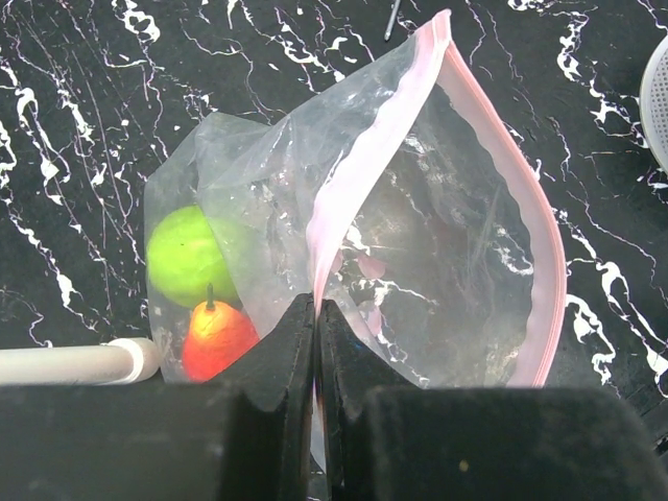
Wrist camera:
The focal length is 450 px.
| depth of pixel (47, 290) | 379 mm |
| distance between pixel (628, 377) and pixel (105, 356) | 386 mm |
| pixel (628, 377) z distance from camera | 354 mm |
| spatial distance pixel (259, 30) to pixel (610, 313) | 386 mm |
